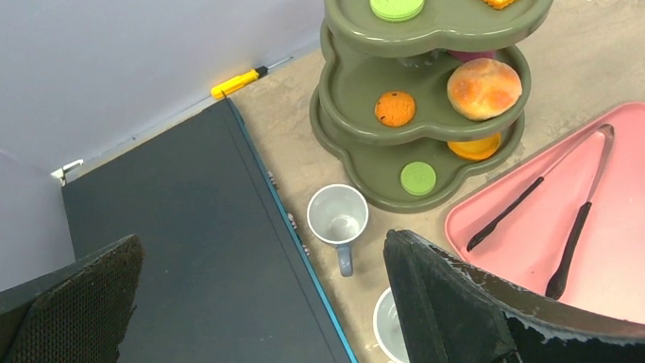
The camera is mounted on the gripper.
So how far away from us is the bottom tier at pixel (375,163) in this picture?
55.2 cm
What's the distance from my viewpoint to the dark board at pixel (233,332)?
47.2 cm
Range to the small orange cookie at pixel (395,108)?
42.3 cm
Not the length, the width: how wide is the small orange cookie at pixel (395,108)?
4.1 cm
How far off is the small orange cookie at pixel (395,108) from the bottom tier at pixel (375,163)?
14.0 cm
